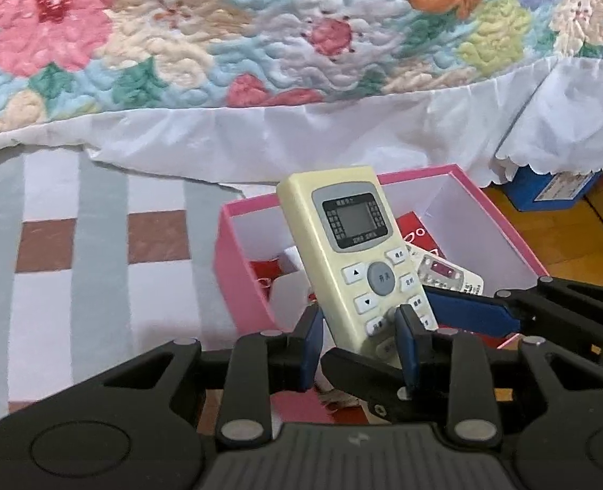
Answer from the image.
<question>Estimate how far from the lens the striped rug @ (47,234) is. (in centimeters)</question>
<answer>37.7 centimeters</answer>
<question>Estimate how far from the lens the point at (332,244) is. (in centimeters)</question>
<answer>14.3 centimeters</answer>
<question>Estimate how far from the lens the point at (31,148) is. (in centimeters)</question>
<answer>37.4 centimeters</answer>
<question>Estimate how far from the lens the point at (540,188) is. (in centimeters)</question>
<answer>55.7 centimeters</answer>
<question>Estimate how far from the lens the point at (49,10) is. (in centimeters)</question>
<answer>29.4 centimeters</answer>
<question>Estimate how far from the lens the point at (123,135) is. (in centimeters)</question>
<answer>39.6 centimeters</answer>
